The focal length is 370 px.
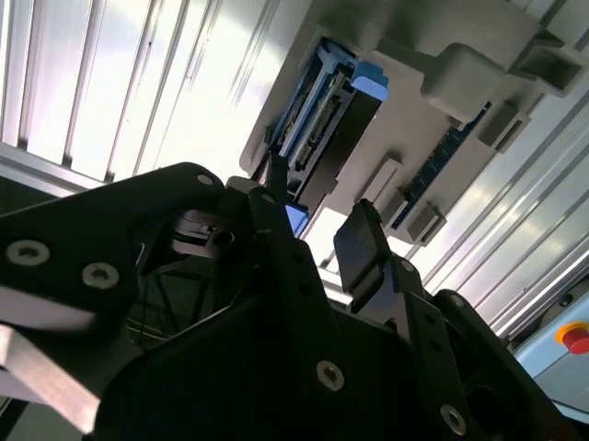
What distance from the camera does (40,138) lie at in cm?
33.2

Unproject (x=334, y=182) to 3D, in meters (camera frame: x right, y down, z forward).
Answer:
(0.021, -0.019, 0.187)

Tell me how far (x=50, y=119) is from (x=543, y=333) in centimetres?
56.5

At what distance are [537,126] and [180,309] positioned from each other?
1.359 m

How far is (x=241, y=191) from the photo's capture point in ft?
0.378

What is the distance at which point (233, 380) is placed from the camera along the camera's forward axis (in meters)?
0.064

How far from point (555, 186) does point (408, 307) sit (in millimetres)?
363

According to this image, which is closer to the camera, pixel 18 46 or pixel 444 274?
pixel 18 46

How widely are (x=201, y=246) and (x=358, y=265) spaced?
57mm

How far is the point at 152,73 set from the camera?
0.305 metres

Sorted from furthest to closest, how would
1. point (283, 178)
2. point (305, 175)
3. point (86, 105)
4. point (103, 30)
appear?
point (86, 105)
point (103, 30)
point (305, 175)
point (283, 178)

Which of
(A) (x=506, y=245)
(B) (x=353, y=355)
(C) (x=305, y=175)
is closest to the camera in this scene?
(B) (x=353, y=355)

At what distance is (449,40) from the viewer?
0.289m

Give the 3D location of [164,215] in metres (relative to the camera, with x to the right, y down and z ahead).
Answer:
(-0.031, -0.001, 0.089)

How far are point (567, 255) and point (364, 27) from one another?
0.346m

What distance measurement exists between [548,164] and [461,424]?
0.371m

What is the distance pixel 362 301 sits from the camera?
12.3 cm

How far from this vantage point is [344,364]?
67 mm

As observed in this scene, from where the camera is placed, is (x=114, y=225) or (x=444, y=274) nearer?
(x=114, y=225)

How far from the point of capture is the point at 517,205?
376 millimetres

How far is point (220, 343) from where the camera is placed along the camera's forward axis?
0.070 m

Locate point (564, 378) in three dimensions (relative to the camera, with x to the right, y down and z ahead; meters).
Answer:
(0.353, 0.207, 0.469)

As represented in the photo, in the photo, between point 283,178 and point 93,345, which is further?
point 283,178
